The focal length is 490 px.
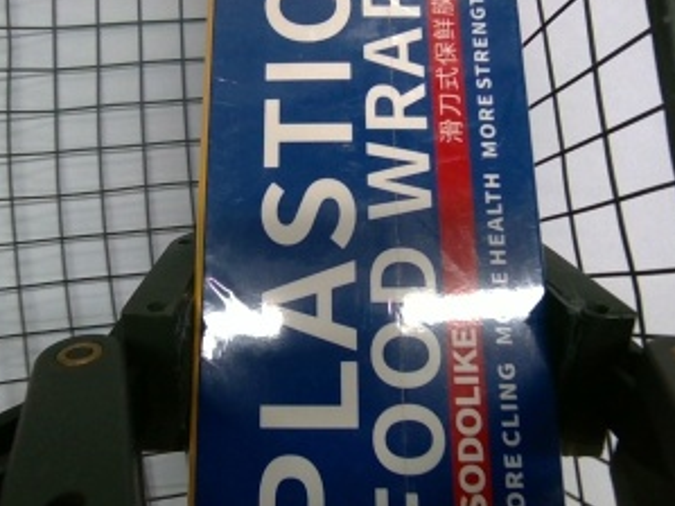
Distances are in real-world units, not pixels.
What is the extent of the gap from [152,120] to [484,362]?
130 millimetres

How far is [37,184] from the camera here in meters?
0.146

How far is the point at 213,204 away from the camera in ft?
0.234

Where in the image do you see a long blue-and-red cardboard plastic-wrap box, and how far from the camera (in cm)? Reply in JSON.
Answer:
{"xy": [371, 258], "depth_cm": 7.0}

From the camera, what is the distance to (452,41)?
0.251 feet

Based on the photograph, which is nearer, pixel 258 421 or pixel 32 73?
pixel 258 421

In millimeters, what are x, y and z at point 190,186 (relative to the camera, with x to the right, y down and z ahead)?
(-47, -21, 153)

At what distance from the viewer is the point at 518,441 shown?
0.218ft

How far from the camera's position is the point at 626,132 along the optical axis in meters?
0.174

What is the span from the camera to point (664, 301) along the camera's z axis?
6.76 inches

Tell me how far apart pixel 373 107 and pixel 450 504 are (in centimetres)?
5.6

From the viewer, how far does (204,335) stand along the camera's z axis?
6.8 centimetres

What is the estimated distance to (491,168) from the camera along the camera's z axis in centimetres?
7.4

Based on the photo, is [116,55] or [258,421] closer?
[258,421]

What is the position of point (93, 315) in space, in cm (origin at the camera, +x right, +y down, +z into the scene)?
(-7.5, 1.9, 14.5)

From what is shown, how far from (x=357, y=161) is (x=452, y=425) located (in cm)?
3.9

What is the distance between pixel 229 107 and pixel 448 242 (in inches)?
1.51
